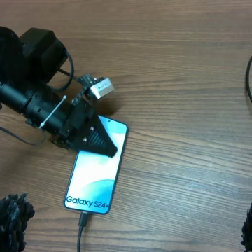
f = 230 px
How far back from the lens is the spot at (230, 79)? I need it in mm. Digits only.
420

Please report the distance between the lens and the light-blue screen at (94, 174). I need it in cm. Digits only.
38.3

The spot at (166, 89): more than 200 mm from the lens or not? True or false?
true

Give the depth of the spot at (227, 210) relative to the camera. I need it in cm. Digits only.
34.0

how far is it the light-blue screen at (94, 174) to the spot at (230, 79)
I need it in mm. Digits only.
303

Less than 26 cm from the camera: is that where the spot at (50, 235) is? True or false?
false

